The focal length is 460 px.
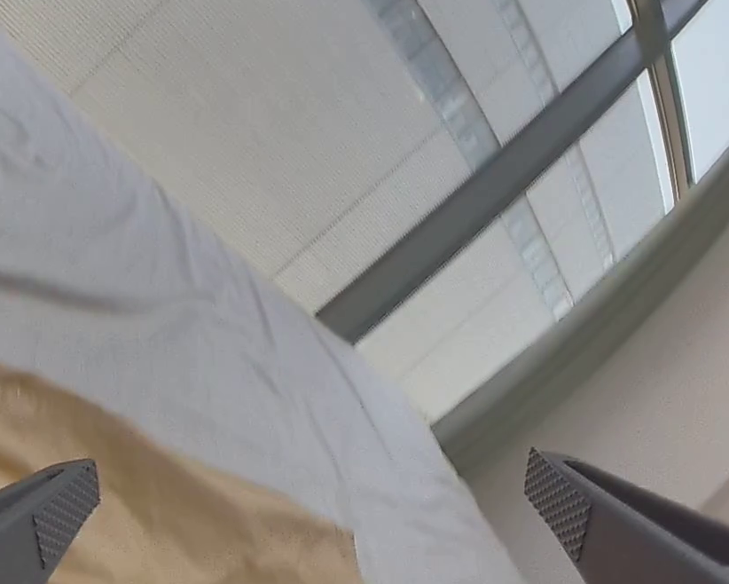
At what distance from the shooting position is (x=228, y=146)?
108.6 cm

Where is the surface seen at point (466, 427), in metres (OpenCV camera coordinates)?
(0.427, 0.564, 1.914)

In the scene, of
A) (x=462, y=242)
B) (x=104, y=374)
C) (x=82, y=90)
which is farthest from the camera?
(x=462, y=242)

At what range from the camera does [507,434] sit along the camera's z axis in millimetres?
2077

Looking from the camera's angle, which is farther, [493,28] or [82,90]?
[493,28]

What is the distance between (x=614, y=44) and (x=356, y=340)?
4.758 ft

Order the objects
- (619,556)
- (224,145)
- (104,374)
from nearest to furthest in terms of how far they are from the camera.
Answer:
(619,556), (104,374), (224,145)

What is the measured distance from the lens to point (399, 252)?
1506 mm

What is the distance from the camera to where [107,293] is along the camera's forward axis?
1.484ft

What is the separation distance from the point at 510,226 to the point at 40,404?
61.44 inches

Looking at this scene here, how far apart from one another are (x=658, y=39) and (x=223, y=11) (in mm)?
1576

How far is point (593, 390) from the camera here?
6.890 ft

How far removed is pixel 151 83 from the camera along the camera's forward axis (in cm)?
92.8

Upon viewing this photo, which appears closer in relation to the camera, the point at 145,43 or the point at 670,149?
the point at 145,43

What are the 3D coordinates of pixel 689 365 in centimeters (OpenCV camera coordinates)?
(150.9, 36.8, 194.7)

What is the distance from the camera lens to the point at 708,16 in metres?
1.616

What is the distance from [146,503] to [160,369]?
0.178m

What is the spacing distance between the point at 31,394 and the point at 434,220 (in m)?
1.358

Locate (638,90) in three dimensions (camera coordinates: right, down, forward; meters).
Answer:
(1.137, -0.773, 1.640)

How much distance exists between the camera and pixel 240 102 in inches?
41.13

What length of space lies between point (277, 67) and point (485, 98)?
0.690m

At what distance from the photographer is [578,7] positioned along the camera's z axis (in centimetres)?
136.6

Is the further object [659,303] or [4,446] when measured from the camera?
[659,303]
